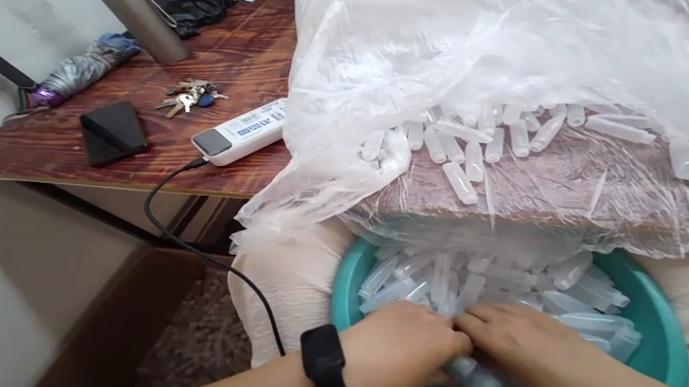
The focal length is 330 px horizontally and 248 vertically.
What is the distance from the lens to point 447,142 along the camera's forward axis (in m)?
0.37

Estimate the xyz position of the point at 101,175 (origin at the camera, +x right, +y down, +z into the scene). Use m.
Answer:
(-0.305, -0.032, 0.452)

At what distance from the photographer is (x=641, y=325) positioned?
0.969ft

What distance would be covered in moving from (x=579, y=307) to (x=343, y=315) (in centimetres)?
23.3

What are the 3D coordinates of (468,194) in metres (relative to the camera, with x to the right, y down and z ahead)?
(0.122, 0.001, 0.317)

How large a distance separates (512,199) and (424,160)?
0.11m

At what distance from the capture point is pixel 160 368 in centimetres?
95.1

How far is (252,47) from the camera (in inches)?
25.28

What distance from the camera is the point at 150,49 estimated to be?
61.9 cm

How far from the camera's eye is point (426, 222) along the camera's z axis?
33.3 centimetres

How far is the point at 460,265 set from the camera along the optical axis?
1.286 feet

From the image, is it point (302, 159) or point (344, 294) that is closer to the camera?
point (302, 159)

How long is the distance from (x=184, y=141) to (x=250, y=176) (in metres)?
0.14

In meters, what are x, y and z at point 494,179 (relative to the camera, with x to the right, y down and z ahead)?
(0.157, -0.020, 0.333)

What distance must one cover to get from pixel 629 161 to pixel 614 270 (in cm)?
14.9

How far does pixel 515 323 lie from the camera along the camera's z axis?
284mm

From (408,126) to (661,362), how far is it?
367 millimetres

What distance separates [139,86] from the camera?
23.78 inches

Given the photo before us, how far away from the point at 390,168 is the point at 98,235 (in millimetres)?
783
